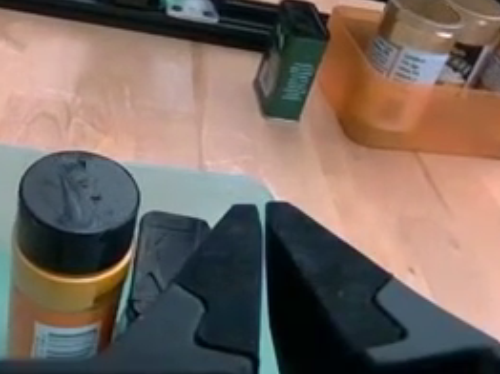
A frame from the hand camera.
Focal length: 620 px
(1) To guide a person at the camera from the dark lid to the small dark green block seen at 287,83, do I say go right or left?
Solution: right
(2) After a horizontal flip of the image, would the small dark green block seen at 287,83 sit on the left side of the dark lid?
Solution: yes
(3) Which fits the blank to make this true, closer to or farther from: 'the small dark green block seen at 287,83 is ___ the camera than the dark lid'?
Solution: farther from
